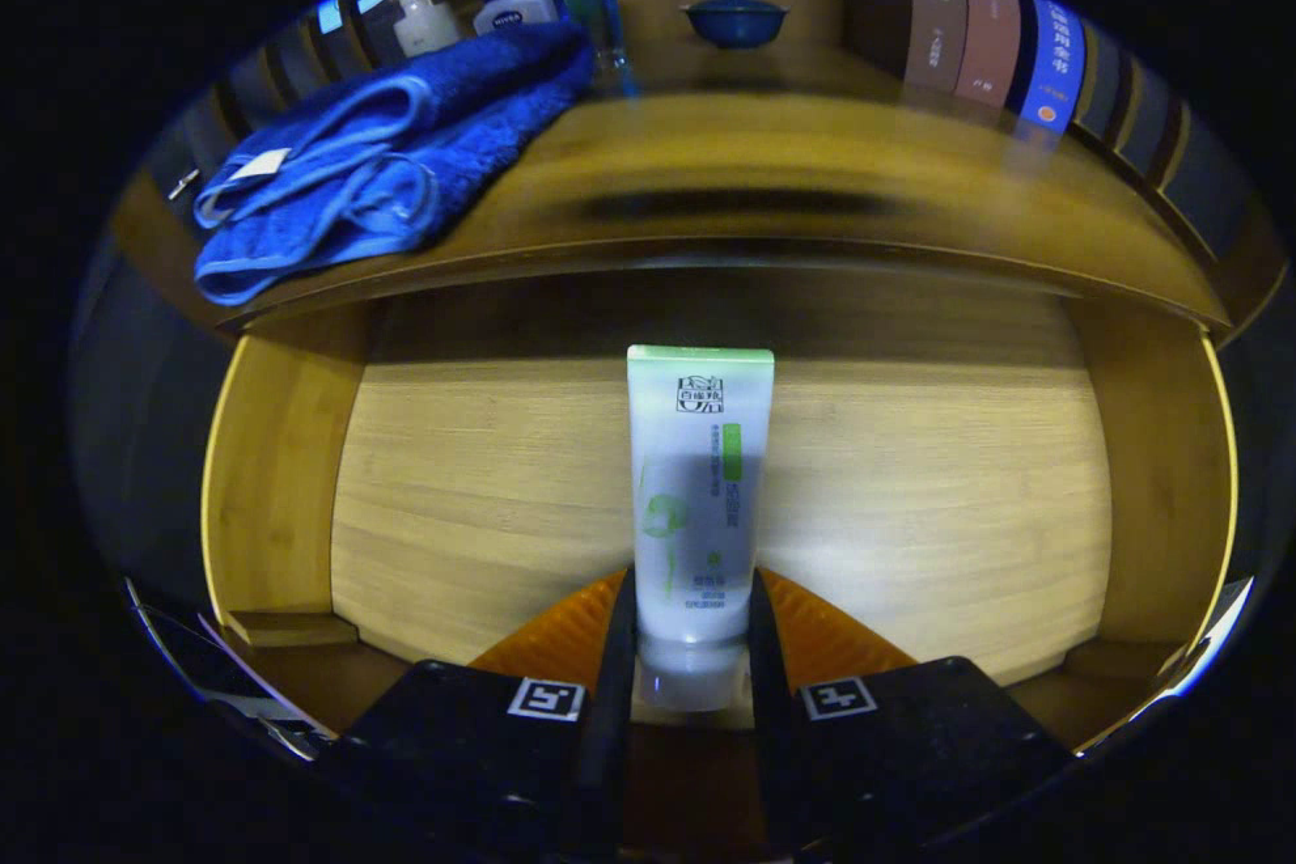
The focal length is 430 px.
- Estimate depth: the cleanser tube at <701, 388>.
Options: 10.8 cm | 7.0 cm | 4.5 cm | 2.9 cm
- 10.8 cm
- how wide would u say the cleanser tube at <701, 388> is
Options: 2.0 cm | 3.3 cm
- 3.3 cm
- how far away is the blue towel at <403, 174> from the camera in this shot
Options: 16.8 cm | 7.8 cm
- 7.8 cm
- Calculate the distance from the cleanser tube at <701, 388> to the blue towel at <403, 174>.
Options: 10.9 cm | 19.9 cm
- 10.9 cm
